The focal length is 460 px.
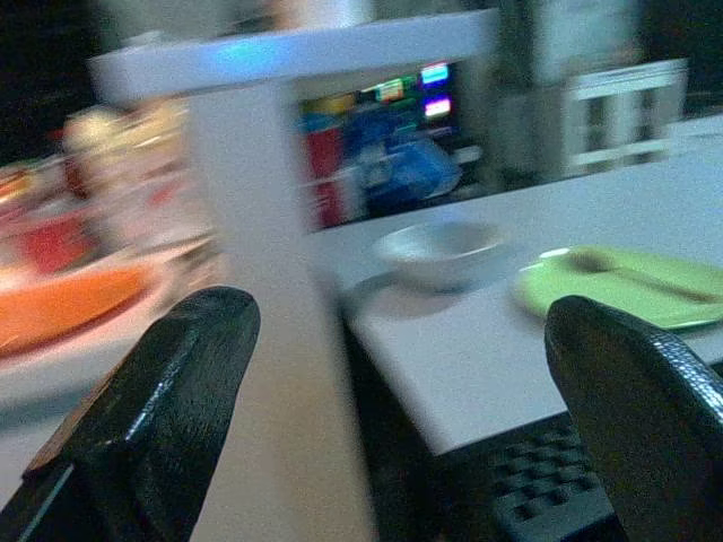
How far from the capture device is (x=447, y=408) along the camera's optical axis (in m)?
0.393

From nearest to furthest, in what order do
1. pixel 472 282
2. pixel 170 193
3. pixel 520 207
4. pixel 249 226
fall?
1. pixel 249 226
2. pixel 472 282
3. pixel 170 193
4. pixel 520 207

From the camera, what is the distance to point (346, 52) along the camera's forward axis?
402mm

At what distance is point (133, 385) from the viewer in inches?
2.53

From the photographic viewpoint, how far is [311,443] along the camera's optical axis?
0.513 m

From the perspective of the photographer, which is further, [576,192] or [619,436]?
[576,192]

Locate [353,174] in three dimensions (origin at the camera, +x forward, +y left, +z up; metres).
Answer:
(1.028, 0.030, 0.217)

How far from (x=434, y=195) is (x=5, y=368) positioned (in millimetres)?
907

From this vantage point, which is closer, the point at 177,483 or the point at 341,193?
the point at 177,483

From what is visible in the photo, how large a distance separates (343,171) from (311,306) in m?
0.604

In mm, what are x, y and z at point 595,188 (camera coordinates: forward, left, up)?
(994, -497, 181)

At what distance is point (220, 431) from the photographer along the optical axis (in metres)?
0.082

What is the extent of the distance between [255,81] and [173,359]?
0.367m

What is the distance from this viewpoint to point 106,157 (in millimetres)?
666

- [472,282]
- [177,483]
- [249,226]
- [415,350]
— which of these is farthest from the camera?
[472,282]

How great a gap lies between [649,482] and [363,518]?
581mm

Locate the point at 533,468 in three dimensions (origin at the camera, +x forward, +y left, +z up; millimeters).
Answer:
(886, -323, -381)

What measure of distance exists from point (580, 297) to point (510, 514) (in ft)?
2.807

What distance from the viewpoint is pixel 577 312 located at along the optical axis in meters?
0.091

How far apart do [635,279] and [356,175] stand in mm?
648

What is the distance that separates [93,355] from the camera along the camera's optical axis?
42.0 centimetres

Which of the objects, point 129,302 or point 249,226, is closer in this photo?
point 249,226

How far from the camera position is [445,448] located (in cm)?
34.9
